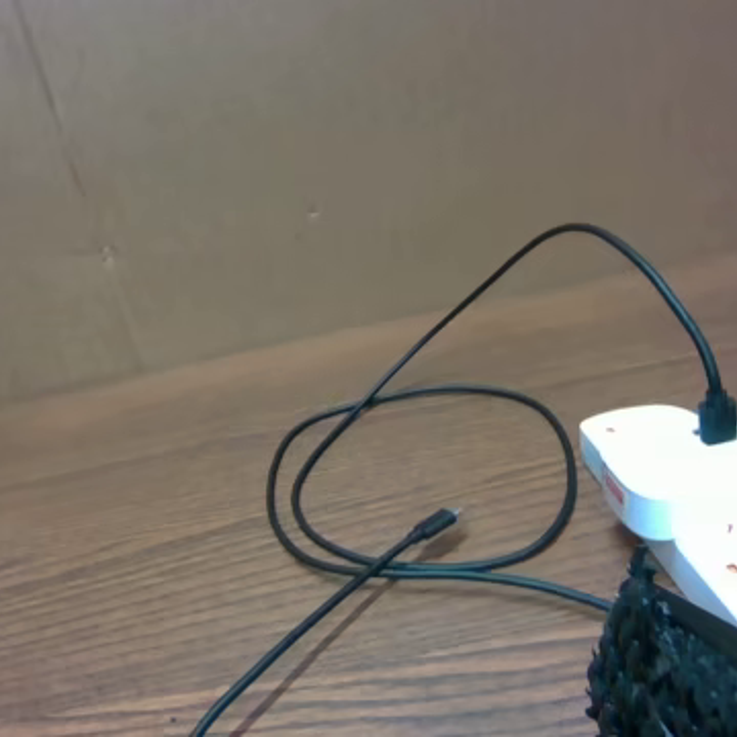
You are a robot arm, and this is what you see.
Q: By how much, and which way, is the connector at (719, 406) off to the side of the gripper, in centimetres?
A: Estimate: 18.3 cm to the right.
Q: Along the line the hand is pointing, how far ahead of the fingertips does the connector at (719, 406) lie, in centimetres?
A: Approximately 17.8 cm.
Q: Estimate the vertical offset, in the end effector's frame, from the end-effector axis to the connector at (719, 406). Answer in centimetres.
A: It's 6.1 cm down.
